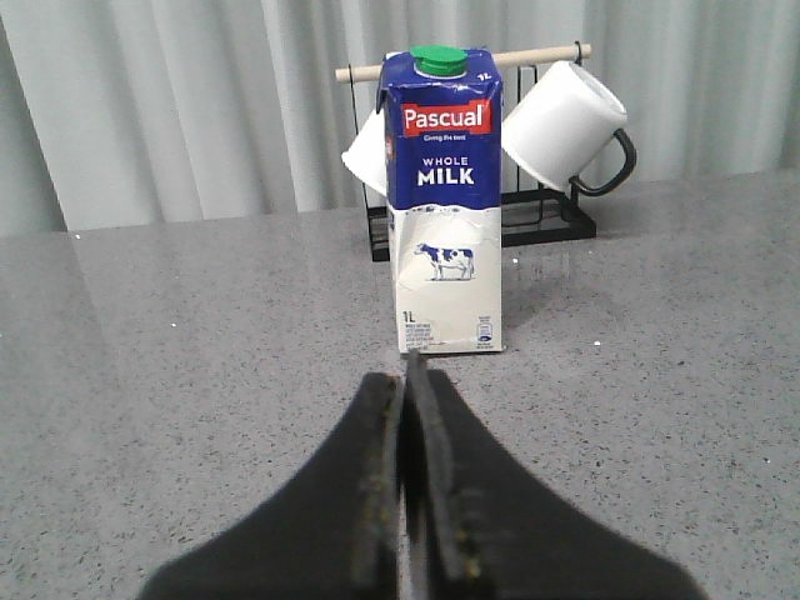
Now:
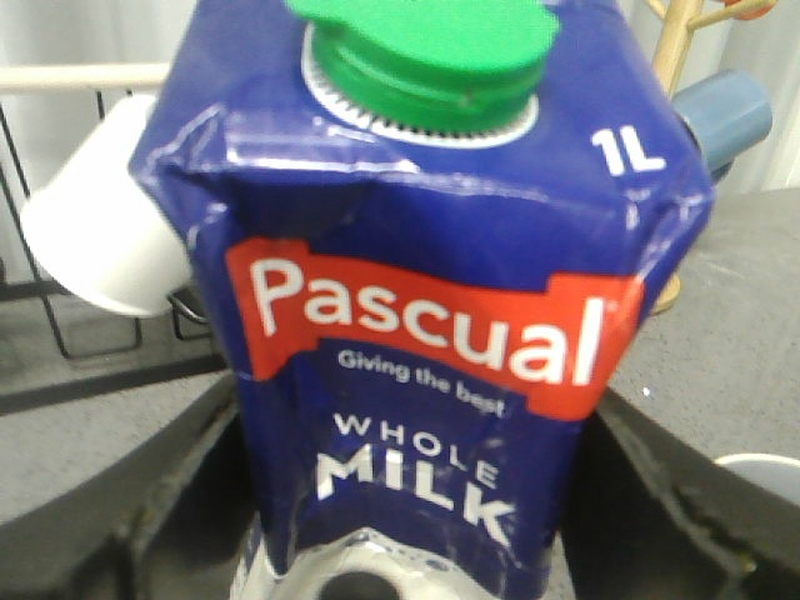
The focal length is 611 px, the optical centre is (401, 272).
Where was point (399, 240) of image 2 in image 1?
moved
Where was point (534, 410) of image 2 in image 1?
moved
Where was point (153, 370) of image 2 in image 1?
[552, 233]
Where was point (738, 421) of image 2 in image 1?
out of view
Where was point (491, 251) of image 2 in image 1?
moved
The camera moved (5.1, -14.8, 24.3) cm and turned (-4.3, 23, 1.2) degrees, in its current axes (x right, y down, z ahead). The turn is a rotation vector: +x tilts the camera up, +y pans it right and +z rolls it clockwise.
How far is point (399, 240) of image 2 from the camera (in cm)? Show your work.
Same point in image 1: it moved, so can't triangulate
Depth by eye: about 6.6 cm
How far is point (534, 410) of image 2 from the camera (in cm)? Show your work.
Same point in image 1: it moved, so can't triangulate
Depth by eye: about 7.8 cm
